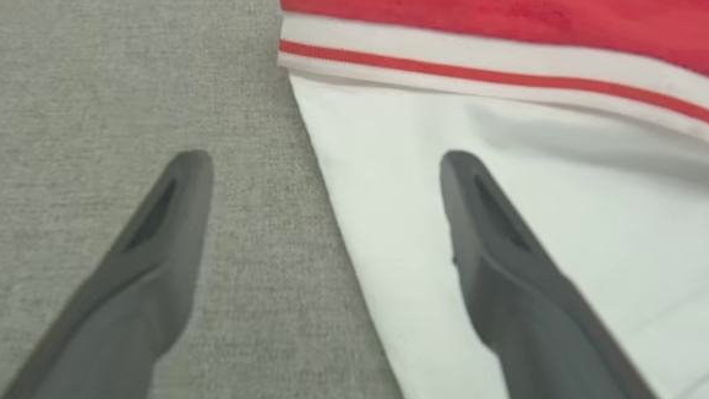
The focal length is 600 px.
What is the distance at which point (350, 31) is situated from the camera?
0.559 ft

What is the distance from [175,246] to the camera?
8.5 centimetres

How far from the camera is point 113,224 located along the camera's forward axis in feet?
0.505

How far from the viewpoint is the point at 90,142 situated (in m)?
0.171

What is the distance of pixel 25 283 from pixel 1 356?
0.018 m

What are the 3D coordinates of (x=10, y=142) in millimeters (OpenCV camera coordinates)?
(-100, -16, 170)

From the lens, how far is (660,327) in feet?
0.470

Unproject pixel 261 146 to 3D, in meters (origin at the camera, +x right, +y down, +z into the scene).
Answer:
(-0.027, -0.016, 0.173)

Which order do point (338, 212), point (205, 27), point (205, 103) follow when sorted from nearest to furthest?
point (338, 212)
point (205, 103)
point (205, 27)

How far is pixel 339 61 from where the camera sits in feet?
0.568

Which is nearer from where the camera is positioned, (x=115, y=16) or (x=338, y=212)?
(x=338, y=212)

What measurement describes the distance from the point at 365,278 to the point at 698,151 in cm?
9.4

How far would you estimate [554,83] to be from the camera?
0.166 m

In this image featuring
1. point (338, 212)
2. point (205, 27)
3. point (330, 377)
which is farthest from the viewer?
point (205, 27)

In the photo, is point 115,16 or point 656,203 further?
point 115,16

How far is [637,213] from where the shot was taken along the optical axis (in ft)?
0.530

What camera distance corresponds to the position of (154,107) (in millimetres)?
181

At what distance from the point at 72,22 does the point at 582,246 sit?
185mm

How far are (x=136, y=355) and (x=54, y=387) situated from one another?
0.011 m

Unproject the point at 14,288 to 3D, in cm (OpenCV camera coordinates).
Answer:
(-8.1, 2.1, 14.3)

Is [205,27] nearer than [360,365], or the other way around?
[360,365]

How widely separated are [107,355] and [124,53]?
153 millimetres
